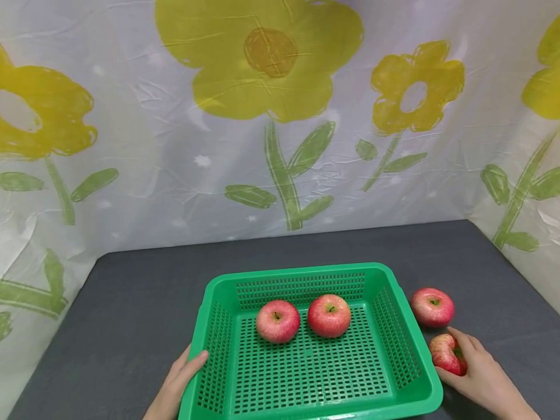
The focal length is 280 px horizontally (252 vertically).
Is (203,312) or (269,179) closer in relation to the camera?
(203,312)

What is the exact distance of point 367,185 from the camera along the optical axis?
2.080ft

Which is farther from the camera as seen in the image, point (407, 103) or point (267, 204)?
point (267, 204)

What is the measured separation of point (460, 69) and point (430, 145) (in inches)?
6.48

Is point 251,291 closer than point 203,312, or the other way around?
point 203,312

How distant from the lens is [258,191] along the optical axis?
616 millimetres

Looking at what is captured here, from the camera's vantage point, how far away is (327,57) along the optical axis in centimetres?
41.8

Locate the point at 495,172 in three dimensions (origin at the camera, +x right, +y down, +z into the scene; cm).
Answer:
(53.0, -10.3, 63.0)

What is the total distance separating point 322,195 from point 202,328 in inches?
14.87

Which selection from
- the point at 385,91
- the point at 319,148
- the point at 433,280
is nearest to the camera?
the point at 385,91

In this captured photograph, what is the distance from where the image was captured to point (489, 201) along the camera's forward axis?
2.223 feet

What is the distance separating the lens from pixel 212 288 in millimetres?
516

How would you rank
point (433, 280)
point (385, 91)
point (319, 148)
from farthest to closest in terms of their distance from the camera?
1. point (433, 280)
2. point (319, 148)
3. point (385, 91)

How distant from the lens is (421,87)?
1.562 feet

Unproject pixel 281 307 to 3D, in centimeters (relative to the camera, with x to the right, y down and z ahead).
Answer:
(0.3, 19.6, 51.4)

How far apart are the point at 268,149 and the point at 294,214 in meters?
0.23

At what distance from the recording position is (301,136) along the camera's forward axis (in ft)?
1.71

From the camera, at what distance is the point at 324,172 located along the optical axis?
0.60 metres

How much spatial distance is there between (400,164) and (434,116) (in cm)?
12.5

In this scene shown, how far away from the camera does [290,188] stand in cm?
62.4

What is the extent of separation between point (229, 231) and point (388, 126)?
460 millimetres

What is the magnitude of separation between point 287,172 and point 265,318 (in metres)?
0.31

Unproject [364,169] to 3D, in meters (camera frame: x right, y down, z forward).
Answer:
(0.187, -0.100, 0.605)
